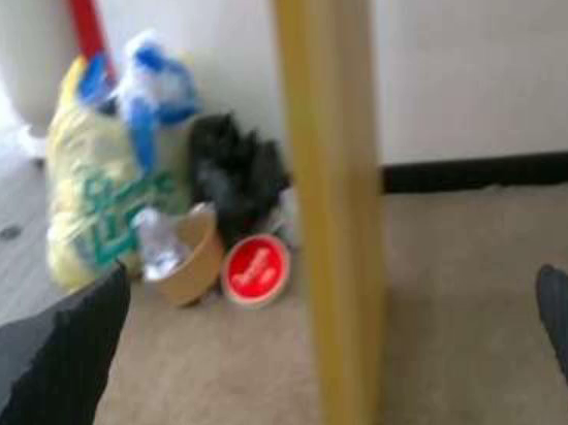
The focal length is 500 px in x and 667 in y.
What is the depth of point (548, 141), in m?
0.947
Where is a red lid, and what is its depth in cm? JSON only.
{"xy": [257, 264], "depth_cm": 89.3}
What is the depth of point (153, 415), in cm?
73.2
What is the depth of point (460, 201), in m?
0.990
